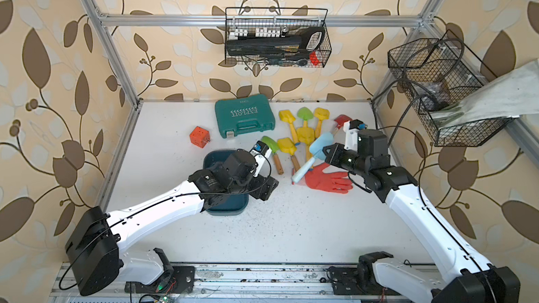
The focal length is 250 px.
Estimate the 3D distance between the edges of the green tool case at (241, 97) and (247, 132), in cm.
16.8
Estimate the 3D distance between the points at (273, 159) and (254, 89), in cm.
37.0
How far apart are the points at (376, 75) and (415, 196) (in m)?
0.782
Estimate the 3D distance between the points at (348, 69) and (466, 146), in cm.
51.8
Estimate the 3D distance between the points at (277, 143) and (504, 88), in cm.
68.8
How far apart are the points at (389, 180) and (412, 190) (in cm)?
4.5
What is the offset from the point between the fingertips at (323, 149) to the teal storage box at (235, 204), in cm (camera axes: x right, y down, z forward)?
-28.4, 18.2, 1.8
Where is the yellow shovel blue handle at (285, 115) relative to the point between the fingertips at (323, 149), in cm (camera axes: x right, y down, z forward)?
-6.2, -12.4, 33.6
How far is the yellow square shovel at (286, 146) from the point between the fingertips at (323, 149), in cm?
22.2
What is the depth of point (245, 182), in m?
0.614
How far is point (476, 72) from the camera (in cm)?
72.8
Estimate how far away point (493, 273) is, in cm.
40.3
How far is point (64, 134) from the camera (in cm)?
79.8
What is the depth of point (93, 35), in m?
0.946
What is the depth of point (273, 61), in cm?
88.8
